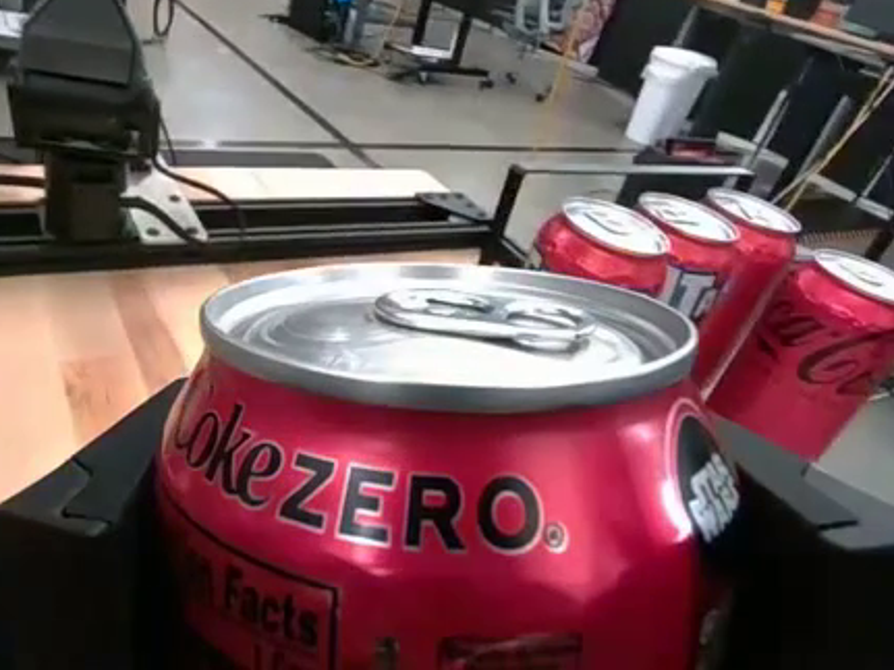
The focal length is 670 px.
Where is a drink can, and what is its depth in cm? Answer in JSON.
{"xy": [602, 243], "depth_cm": 30.9}
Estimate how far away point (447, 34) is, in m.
4.65
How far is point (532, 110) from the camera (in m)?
4.00
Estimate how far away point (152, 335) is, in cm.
44.5
